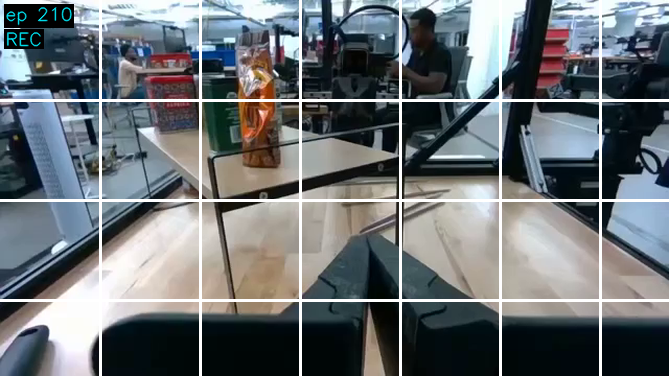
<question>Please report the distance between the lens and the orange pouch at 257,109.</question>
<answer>approximately 312mm</answer>
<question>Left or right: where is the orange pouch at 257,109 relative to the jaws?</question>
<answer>left</answer>
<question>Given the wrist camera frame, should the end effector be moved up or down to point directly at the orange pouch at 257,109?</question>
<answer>up</answer>
